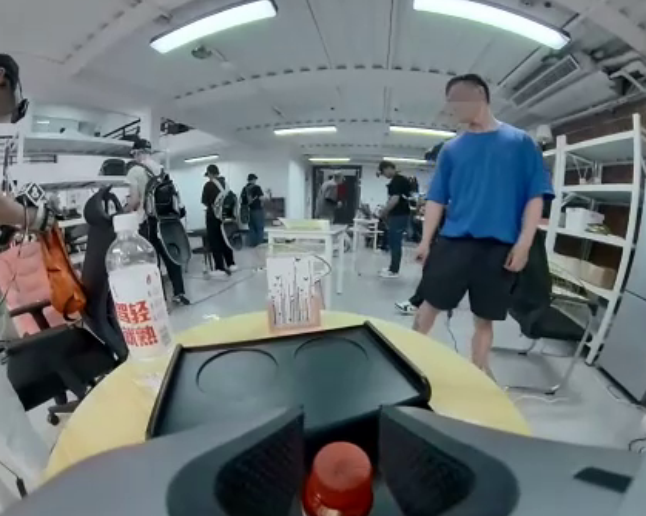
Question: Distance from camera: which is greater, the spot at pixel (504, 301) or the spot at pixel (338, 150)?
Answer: The spot at pixel (338, 150) sits farther back.

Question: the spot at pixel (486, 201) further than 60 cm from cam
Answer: yes

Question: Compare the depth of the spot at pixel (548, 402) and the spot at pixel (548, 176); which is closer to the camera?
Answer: The spot at pixel (548, 176) sits closer.

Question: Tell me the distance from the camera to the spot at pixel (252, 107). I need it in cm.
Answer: 397 cm from the camera.

